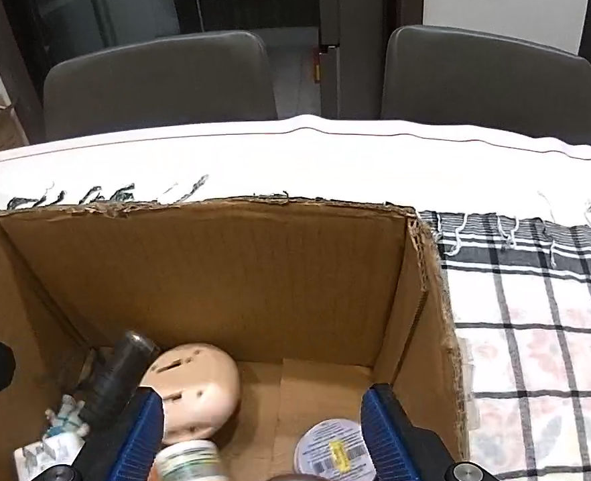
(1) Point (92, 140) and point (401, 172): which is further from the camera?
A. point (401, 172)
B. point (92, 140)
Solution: B
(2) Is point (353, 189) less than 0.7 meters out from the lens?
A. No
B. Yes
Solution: B
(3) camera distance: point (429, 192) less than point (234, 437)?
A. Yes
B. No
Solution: B
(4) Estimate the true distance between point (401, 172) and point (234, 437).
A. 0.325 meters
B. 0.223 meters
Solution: A
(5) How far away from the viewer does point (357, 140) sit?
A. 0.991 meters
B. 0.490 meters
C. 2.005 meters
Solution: B
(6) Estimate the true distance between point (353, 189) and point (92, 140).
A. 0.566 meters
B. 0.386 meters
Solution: B
